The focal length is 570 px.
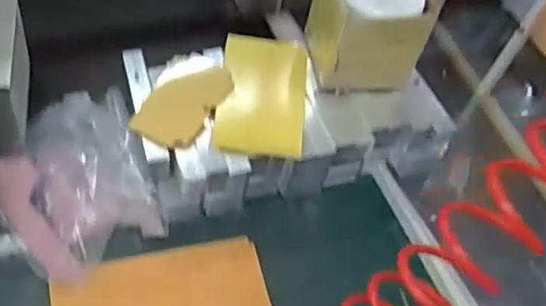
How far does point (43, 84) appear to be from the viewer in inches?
29.04

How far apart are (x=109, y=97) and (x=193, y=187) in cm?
16.0

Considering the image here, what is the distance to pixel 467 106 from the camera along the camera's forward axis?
881 mm

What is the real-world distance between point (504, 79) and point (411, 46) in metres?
0.271

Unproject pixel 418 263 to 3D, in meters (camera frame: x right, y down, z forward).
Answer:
(0.158, 0.124, 0.688)

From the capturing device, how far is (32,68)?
752 millimetres

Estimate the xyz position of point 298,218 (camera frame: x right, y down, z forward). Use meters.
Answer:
(0.026, 0.076, 0.686)

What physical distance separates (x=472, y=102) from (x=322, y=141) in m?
0.311

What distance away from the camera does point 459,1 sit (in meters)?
1.120

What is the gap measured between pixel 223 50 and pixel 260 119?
0.394 feet

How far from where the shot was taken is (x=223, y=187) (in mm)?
644

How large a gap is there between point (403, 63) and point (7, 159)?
47.7 cm

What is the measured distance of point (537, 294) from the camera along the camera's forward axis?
0.696 meters

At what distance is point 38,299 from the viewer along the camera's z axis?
56.9 cm

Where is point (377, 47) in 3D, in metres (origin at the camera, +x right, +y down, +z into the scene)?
(0.108, -0.114, 0.644)

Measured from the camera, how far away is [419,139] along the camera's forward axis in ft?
2.373

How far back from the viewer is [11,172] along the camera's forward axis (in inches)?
24.97

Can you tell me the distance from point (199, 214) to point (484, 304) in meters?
0.340
